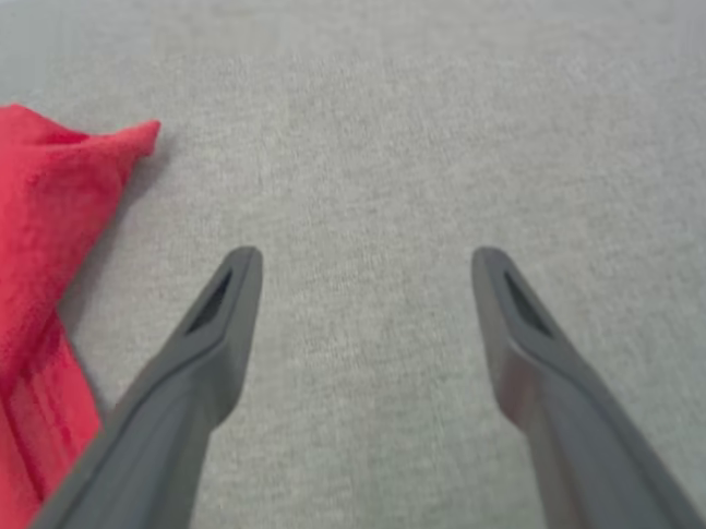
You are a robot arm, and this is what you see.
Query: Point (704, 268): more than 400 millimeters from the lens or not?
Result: no
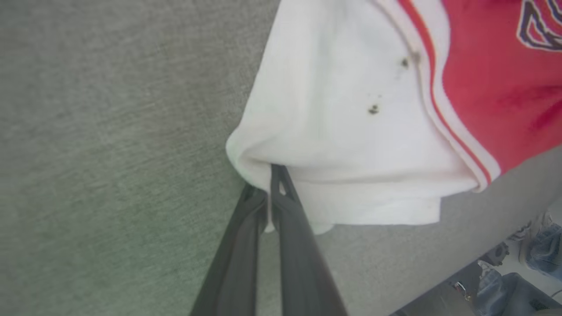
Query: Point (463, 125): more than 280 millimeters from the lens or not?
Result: no
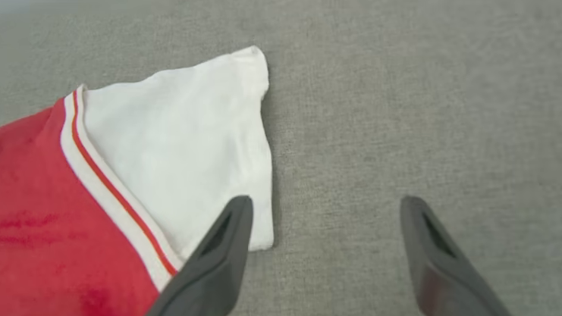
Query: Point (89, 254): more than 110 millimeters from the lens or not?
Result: yes
